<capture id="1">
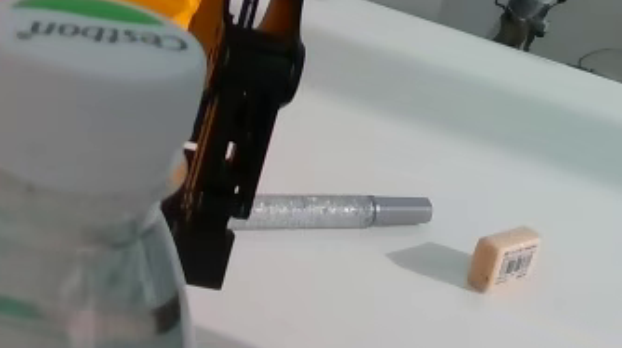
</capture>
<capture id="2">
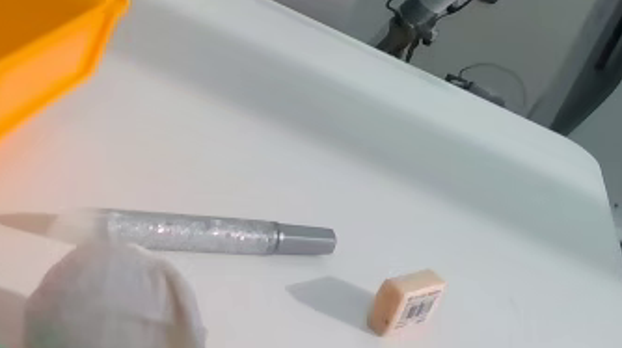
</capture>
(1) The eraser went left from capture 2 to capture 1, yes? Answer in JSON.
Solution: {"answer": "no"}
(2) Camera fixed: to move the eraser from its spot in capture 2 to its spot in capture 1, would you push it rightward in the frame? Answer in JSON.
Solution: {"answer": "yes"}
